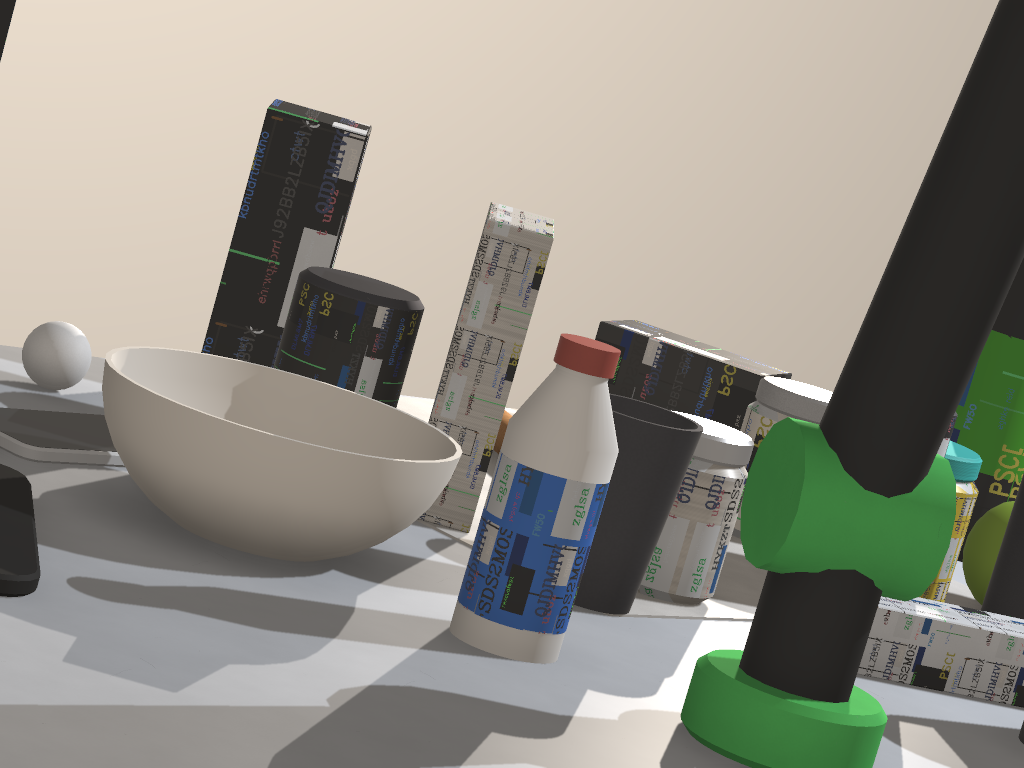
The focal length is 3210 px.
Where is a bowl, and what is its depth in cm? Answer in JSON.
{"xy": [264, 470], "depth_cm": 153.7}
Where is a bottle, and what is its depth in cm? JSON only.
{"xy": [542, 510], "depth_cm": 152.0}
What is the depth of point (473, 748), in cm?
135.9
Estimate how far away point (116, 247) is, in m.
5.71
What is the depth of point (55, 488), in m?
1.61
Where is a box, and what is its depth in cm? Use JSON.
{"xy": [487, 352], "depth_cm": 176.5}
